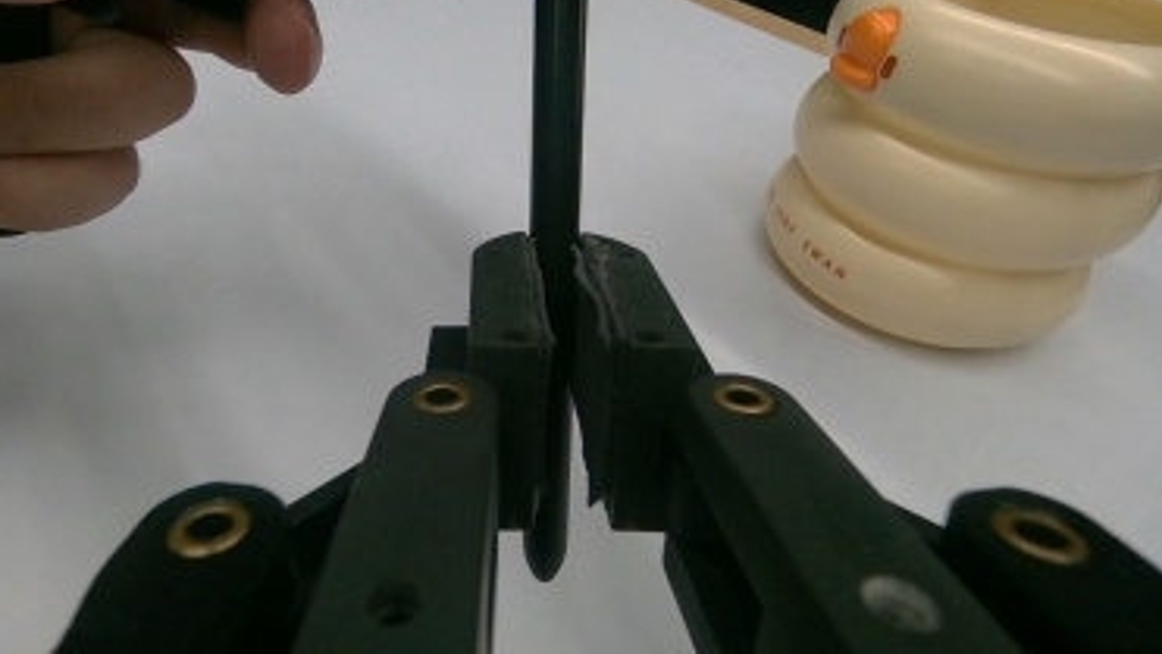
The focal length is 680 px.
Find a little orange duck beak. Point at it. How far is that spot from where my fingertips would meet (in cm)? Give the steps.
Where the fingertips would meet: at (554, 317), depth ≈ 11.2 cm
Little orange duck beak: at (862, 61), depth ≈ 18.9 cm
Forward = object depth - fingertip depth = 18.9 - 11.2 = 7.7 cm
Right of the fingertips ≈ 9.2 cm
Down from the fingertips ≈ -6.7 cm
Straight-line distance = sqrt(forward^2 + right^2 + down^2) = sqrt(7.7^2 + 9.2^2 + (-6.7)^2) = 13.7 cm
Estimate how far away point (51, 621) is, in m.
0.137
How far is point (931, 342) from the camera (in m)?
0.212
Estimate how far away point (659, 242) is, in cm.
25.3
